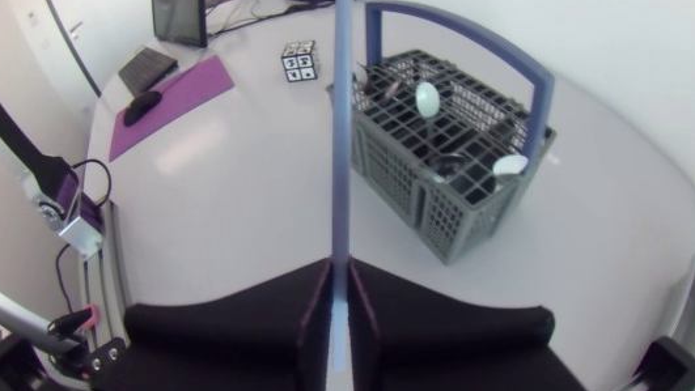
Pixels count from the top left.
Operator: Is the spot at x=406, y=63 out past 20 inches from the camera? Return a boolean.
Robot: false
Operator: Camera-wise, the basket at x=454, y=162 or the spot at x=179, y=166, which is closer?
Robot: the basket at x=454, y=162
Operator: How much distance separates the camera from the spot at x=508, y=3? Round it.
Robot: 50 centimeters
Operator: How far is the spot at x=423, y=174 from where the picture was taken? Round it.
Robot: 24 centimeters
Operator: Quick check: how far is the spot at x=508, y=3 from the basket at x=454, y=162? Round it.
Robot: 56 centimeters
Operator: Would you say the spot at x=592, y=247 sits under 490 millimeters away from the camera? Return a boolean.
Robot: true
